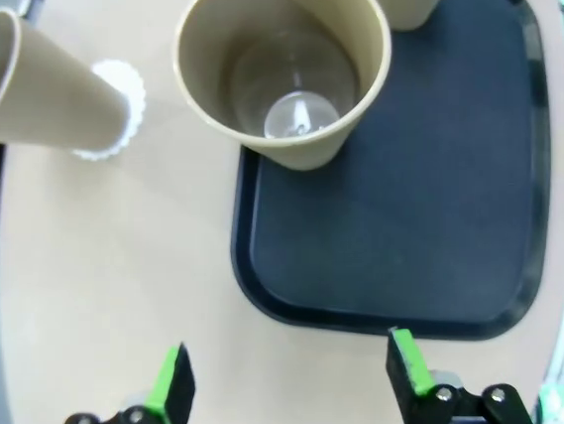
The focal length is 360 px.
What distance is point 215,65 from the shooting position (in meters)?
0.168

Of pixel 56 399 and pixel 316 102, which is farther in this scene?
pixel 56 399

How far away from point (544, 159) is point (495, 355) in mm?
177

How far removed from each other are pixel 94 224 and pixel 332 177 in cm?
21.9

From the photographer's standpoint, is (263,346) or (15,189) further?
(15,189)

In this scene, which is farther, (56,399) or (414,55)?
(56,399)

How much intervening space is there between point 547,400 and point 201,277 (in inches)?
19.82

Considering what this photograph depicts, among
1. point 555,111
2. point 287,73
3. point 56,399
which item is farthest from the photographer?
point 56,399

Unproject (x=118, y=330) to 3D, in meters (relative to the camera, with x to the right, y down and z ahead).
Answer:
(-0.153, 0.110, 0.304)

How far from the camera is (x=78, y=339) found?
0.309 meters

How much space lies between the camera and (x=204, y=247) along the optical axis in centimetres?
29.5

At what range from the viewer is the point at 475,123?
0.270 meters

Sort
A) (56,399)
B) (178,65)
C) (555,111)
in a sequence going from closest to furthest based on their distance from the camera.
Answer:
(178,65) < (555,111) < (56,399)

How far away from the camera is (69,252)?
31.1cm

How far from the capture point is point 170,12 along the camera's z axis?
0.302 m

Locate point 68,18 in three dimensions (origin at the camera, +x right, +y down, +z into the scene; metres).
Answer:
(-0.238, -0.222, 0.318)

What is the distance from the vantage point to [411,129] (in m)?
0.277

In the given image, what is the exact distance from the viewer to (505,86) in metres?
0.266

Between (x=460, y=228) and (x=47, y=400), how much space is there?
0.467 m

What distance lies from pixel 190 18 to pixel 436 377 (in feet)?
0.540

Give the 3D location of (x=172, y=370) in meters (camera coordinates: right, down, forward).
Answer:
(-0.037, 0.053, 0.110)

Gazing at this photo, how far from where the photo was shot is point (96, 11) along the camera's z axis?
313 millimetres

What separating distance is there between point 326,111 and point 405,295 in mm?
158
